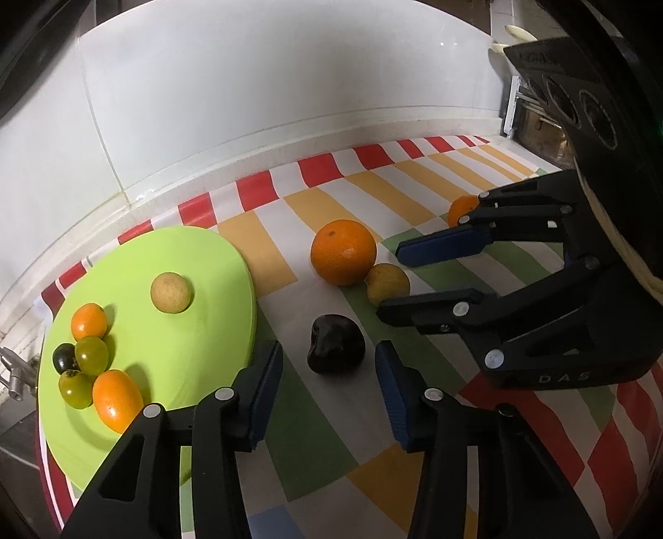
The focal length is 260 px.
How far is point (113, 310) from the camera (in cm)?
15.3
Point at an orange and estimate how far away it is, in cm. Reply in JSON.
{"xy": [344, 251], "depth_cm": 14.4}
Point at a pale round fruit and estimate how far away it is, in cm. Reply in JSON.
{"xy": [171, 290], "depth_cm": 13.6}
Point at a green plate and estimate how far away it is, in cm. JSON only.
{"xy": [178, 358], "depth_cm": 12.8}
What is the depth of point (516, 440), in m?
0.048
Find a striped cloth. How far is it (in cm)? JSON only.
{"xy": [327, 472], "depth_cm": 9.1}
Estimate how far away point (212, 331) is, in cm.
13.1
